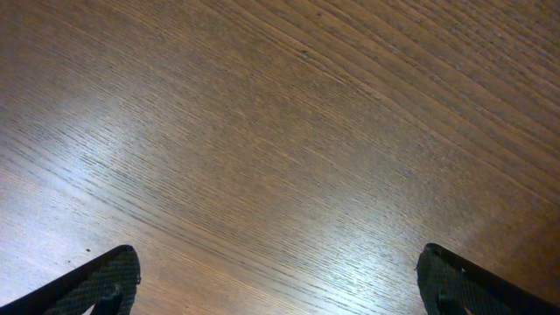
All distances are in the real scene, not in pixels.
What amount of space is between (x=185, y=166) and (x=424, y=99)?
15.8cm

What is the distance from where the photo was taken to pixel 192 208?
212mm

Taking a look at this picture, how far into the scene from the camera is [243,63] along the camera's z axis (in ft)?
0.540

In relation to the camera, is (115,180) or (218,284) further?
(218,284)

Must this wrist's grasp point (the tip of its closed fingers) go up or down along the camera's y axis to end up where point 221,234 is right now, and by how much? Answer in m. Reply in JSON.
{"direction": "down", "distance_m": 0.025}

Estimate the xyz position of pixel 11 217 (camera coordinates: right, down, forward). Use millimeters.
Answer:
(-233, 51, 242)

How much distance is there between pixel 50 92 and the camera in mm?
189

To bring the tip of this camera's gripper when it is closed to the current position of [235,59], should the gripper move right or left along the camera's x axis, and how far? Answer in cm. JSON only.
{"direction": "left", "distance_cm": 2.6}

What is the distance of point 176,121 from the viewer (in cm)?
18.5

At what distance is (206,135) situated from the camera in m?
0.186

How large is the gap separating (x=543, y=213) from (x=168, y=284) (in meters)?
0.286

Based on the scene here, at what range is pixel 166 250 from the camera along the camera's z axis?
9.19 inches

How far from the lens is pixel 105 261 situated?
7.9 centimetres

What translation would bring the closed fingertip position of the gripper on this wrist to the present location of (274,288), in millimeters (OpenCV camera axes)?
(-6, 74, 139)

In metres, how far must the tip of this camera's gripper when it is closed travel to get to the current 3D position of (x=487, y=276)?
0.058

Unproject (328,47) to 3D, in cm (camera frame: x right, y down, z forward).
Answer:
(2.5, -6.1, 15.5)

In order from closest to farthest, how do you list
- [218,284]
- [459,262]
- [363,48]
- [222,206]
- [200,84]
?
[459,262]
[363,48]
[200,84]
[222,206]
[218,284]

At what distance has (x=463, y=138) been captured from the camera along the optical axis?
0.542ft

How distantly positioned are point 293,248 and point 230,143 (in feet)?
0.306

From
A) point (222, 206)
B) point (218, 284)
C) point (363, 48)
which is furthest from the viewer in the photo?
point (218, 284)

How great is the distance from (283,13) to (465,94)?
0.109 metres

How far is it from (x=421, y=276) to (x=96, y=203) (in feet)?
0.761

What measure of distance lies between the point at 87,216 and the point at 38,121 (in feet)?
0.267

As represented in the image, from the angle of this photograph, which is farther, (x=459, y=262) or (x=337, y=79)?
(x=337, y=79)

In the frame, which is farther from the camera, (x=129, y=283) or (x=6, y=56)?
(x=6, y=56)

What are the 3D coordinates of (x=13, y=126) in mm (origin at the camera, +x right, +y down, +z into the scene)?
(-195, -23, 204)

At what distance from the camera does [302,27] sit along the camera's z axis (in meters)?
0.153
